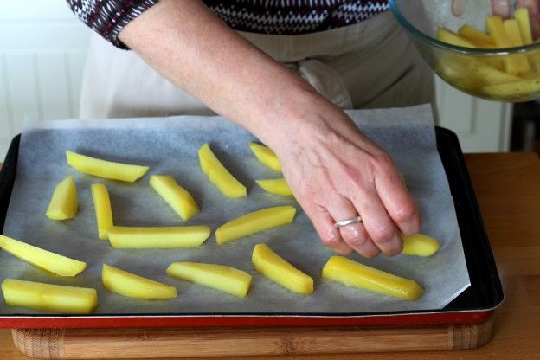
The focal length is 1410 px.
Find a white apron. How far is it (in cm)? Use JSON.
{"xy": [313, 55], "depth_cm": 130.3}
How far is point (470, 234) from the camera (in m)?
1.17
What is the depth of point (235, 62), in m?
1.10
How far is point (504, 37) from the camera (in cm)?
115.8
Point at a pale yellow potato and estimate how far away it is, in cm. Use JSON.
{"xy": [158, 236], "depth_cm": 116.6}
